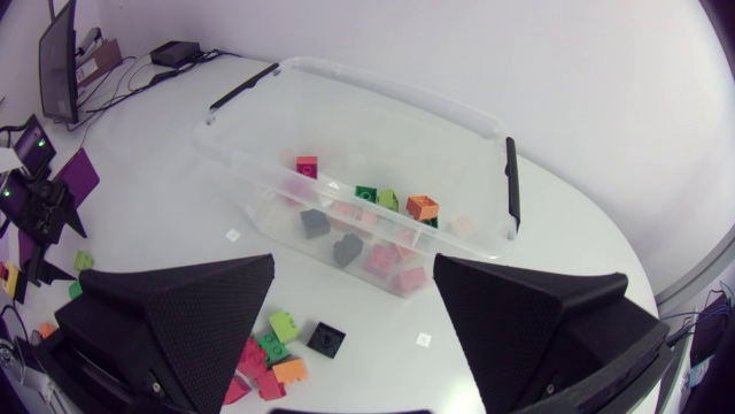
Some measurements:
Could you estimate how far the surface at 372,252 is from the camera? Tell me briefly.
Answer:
Looks like 22.9 cm.
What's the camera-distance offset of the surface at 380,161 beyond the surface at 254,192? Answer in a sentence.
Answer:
The surface at 380,161 sits 11.5 cm further back.
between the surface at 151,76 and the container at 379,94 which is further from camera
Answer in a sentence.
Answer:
The surface at 151,76 is the farther one.
